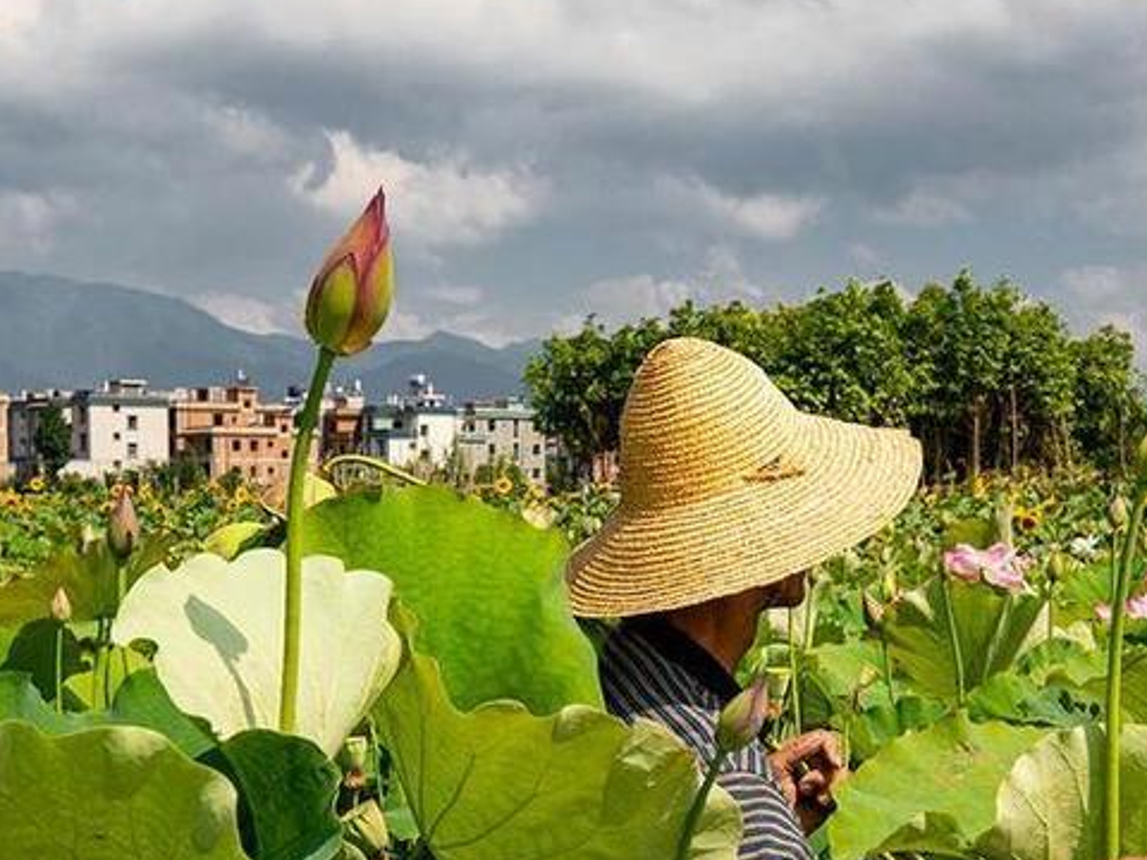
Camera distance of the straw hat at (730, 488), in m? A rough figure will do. About 2.4 m.
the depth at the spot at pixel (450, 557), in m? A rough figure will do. About 1.9 m.
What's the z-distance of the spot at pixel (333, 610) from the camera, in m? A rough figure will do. About 1.6 m.
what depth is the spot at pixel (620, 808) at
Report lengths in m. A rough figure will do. About 1.6 m.
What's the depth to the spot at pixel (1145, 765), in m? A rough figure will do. About 1.8 m.
